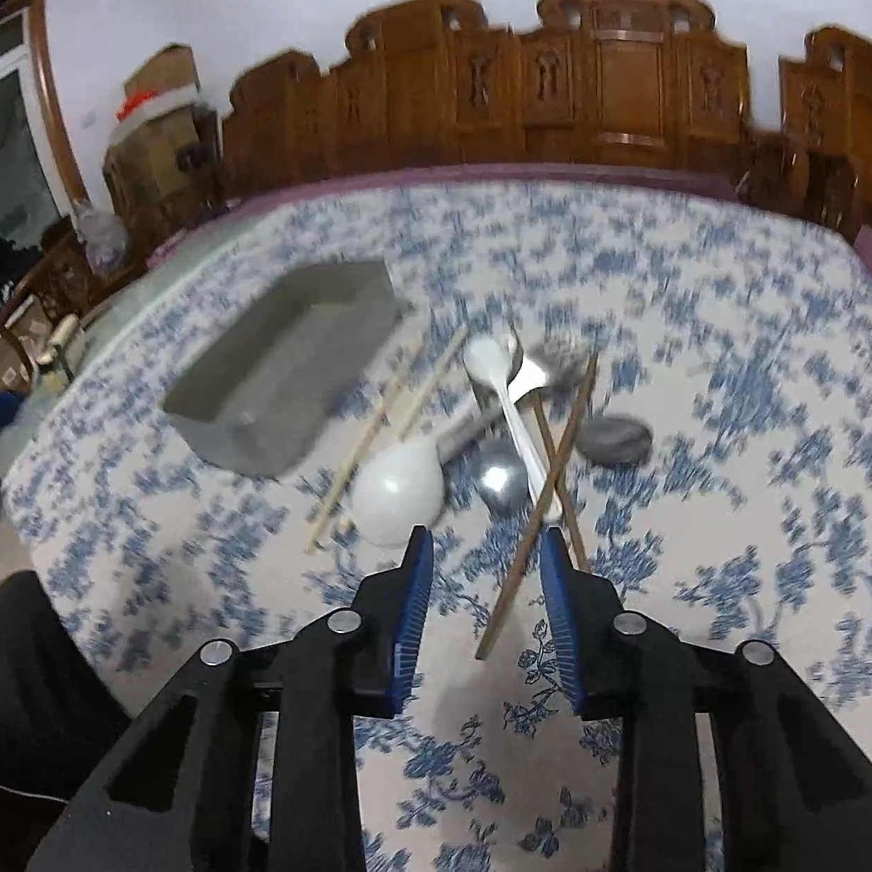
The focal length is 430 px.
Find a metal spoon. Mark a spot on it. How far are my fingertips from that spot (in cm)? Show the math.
Where the fingertips would meet: pixel (490, 554), depth: about 12.9 cm
Metal spoon: pixel (498, 472), depth: about 25.0 cm
Forward = object depth - fingertip depth = 25.0 - 12.9 = 12.1 cm
Right of the fingertips: about 0.6 cm
Down from the fingertips: about -1.5 cm
Straight-line distance = sqrt(forward^2 + right^2 + down^2) = sqrt(12.1^2 + 0.6^2 + (-1.5)^2) = 12.2 cm
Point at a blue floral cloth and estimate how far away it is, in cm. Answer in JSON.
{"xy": [805, 507], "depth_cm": 20.3}
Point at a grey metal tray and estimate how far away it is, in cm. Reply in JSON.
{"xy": [304, 362], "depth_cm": 26.5}
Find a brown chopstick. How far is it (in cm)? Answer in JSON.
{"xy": [510, 586], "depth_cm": 20.4}
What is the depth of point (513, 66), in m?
0.948
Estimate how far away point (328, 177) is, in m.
1.368
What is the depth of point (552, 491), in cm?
23.6
